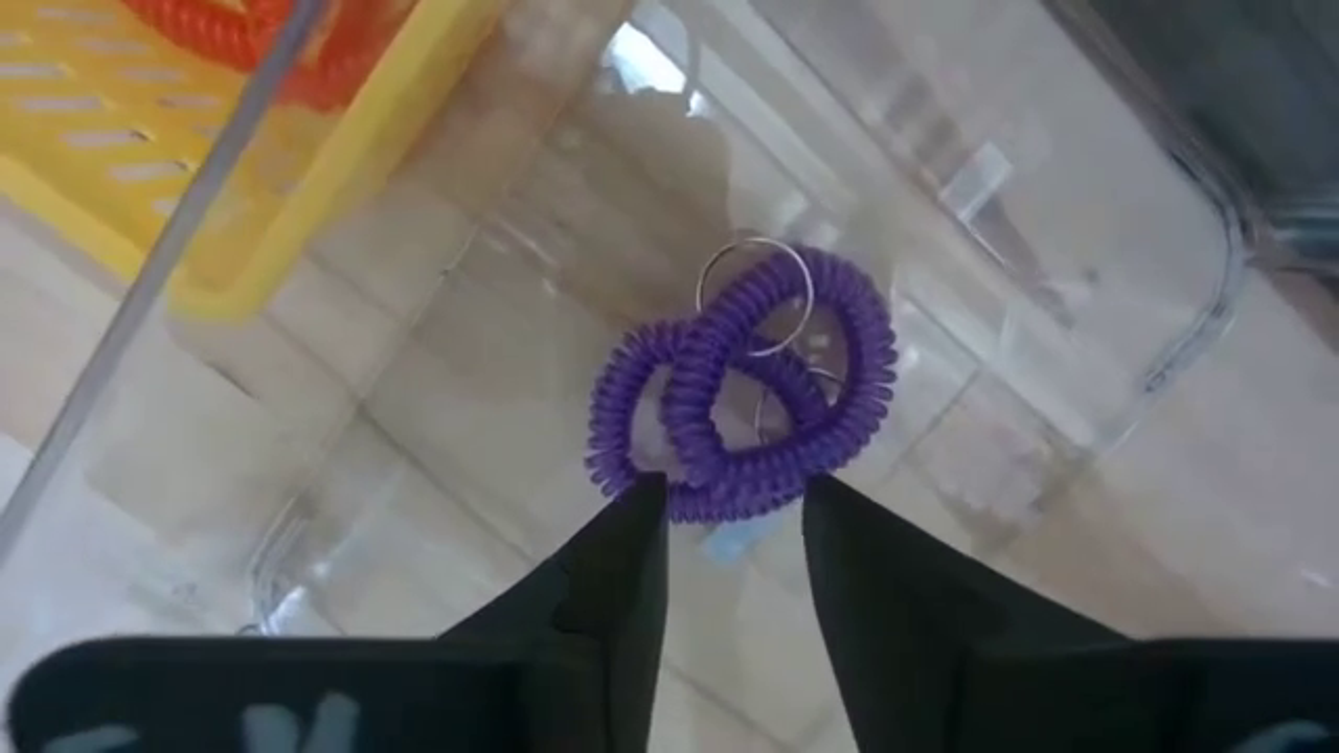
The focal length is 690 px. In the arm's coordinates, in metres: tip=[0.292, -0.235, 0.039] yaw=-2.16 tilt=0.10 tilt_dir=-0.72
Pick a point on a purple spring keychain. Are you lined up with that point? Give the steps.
Purple spring keychain: at (741, 482)
Spot straight below the gripper: (726, 435)
Error right in the picture ≈ 0.004 m
Error up in the picture ≈ -0.009 m
Picture right, in the arm's axes = (cos(yaw), sin(yaw)) = (cos(-2.16), sin(-2.16)) = (-0.556, -0.831)
Picture up, in the arm's axes = (-sin(yaw), cos(yaw)) = (0.831, -0.556)
Move = error right * picture right + error up * picture up = 0.004 * (-0.556, -0.831) + (-0.009) * (0.831, -0.556) = (-0.010, 0.002) m
Goal = tip + move = (0.292, -0.235) + (-0.010, 0.002) = (0.282, -0.233) m
Distance to move = sqrt((-0.010)^2 + 0.002^2) = 0.010 m
Lined up (within 0.02 m)? 0.010 < 0.02, so yes
